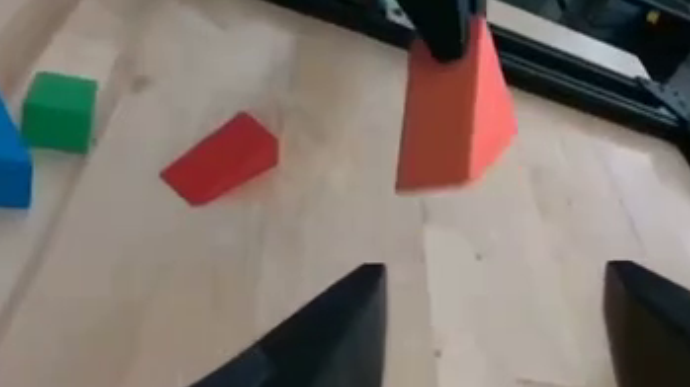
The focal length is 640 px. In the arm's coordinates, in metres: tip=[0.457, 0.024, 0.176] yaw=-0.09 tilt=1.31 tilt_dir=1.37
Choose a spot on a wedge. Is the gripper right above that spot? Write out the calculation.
Wedge: at (453, 115)
Spot straight below the gripper: below the image
Error right in the image ≈ 0.006 m
Error up in the image ≈ 0.096 m
Image right, in the arm's axes = (cos(yaw), sin(yaw)) = (cos(-0.09), sin(-0.09)) = (0.996, -0.090)
Image up, in the arm's axes = (-sin(yaw), cos(yaw)) = (0.090, 0.996)
Move = error right * image right + error up * image up = 0.006 * (0.996, -0.090) + 0.096 * (0.090, 0.996) = (0.015, 0.095) m
Goal = tip + move = (0.457, 0.024) + (0.015, 0.095) = (0.472, 0.119) m
Distance to move = sqrt(0.015^2 + 0.095^2) = 0.096 m
Lined up (within 0.02 m)? 0.096 >= 0.02, so no
